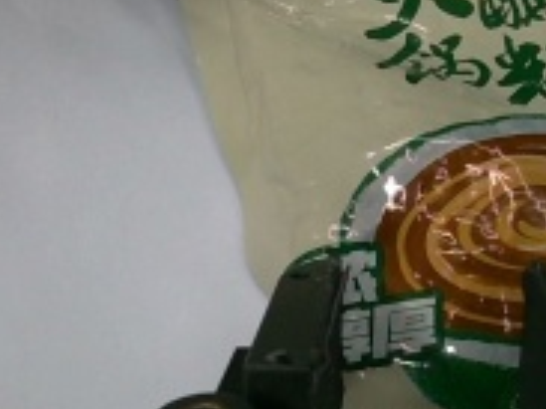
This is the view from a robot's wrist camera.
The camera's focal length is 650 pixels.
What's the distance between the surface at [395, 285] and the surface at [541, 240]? Approximately 2.4 cm.
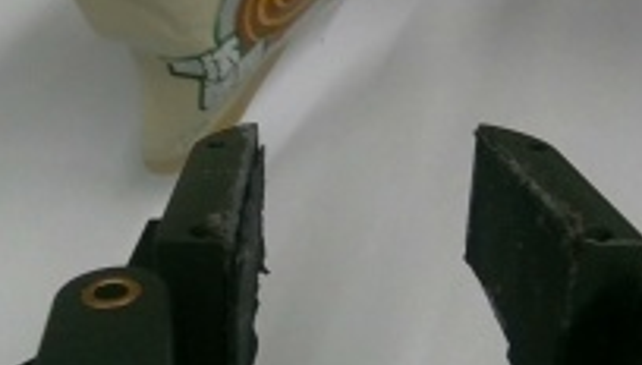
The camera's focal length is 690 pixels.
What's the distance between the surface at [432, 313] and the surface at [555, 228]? Approximately 13.5 cm.
